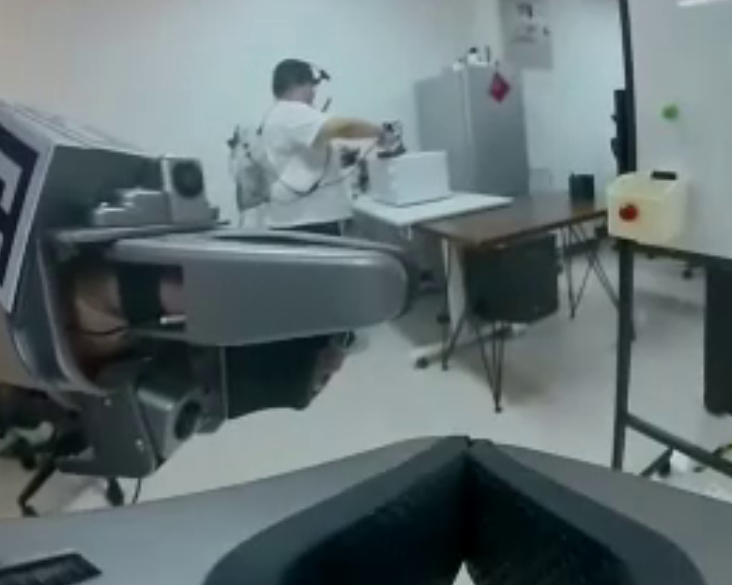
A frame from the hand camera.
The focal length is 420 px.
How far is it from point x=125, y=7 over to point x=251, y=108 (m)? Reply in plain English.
Somewhere around 1.06 meters.
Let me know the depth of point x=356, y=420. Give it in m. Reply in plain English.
About 1.90 meters from the camera.
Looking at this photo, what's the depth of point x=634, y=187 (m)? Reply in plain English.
Around 0.65 meters.
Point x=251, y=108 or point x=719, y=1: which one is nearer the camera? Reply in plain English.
Point x=719, y=1 is closer to the camera.
